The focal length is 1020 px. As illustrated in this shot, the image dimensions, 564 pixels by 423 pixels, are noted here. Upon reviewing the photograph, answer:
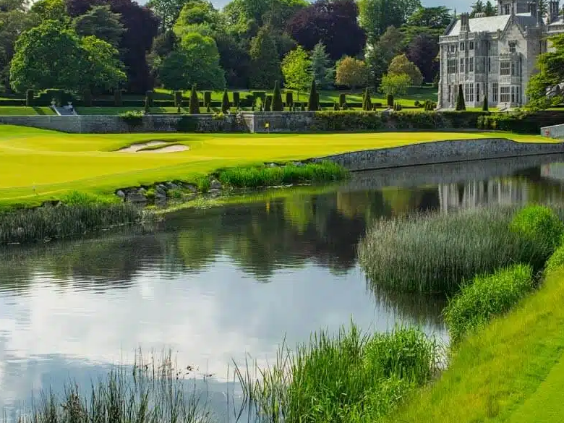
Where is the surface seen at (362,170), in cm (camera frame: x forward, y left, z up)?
(4873, -389, 198)

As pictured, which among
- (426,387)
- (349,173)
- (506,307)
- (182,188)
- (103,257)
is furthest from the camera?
(349,173)

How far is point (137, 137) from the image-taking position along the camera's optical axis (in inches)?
2259

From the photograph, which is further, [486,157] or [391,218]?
[486,157]

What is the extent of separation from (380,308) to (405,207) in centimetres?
1598

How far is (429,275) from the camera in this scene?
62.1 ft

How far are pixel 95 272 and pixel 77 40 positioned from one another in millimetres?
61409

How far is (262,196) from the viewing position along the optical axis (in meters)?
36.9

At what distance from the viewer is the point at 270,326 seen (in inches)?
634

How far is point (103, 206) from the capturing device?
29.3 meters

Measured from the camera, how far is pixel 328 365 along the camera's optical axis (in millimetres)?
12243

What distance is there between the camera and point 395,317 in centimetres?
1656

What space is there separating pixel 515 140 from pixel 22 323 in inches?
1961

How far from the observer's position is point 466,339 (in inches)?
518

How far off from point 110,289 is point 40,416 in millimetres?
8516

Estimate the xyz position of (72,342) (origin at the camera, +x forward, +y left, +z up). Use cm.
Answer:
(1548, 305, -192)

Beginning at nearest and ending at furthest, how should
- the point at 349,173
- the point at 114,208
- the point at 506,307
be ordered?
the point at 506,307, the point at 114,208, the point at 349,173

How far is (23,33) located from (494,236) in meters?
65.6

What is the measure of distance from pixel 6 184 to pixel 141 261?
1156cm

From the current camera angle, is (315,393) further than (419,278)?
No

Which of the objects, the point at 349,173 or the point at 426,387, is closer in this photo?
the point at 426,387

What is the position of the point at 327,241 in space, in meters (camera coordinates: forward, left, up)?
(25.61, -1.15, -0.74)

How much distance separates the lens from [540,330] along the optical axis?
437 inches
